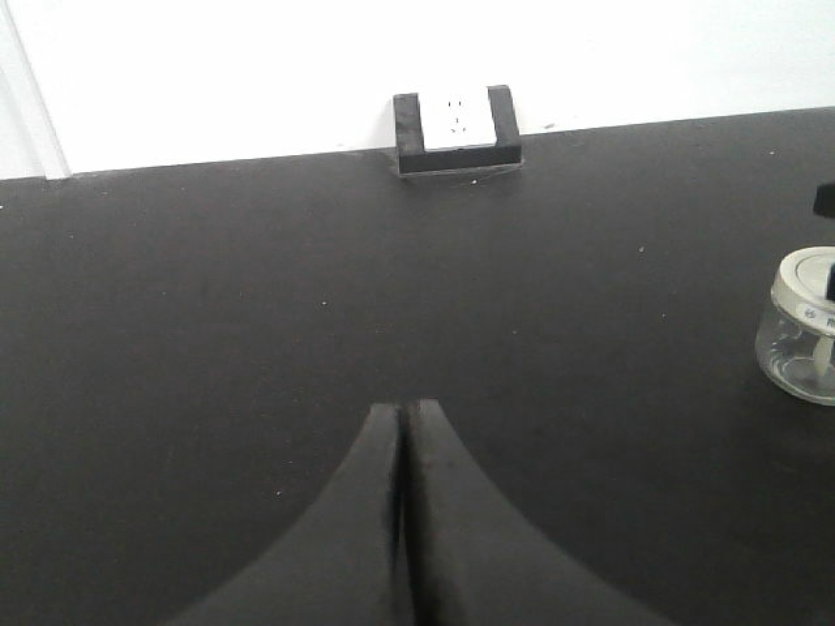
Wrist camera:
### Estimate how much forward motion is left before the fingertips draw even with the jar. Answer in a sentence.
Looking down the gripper's axis, the fingertips are behind the jar by 10.1 in.

### Should the end effector go left or right so it's aligned with the jar? Answer in a sentence.
The lateral correction needed for the jar is to the right.

